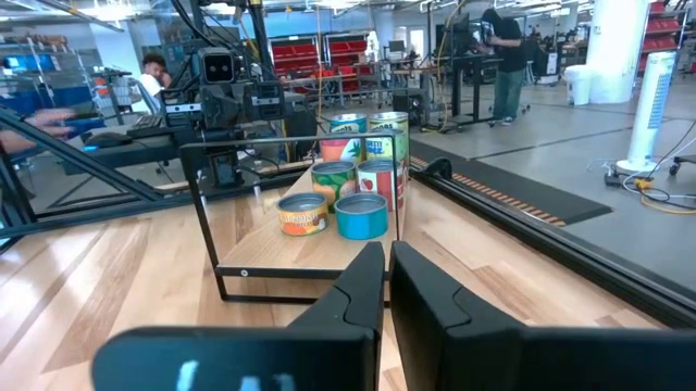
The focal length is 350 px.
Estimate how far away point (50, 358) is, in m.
0.34
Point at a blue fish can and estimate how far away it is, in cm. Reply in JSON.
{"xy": [361, 207], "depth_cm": 43.1}
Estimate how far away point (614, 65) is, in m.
3.90
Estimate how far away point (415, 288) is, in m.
0.07
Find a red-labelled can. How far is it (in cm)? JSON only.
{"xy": [375, 169], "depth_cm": 47.1}
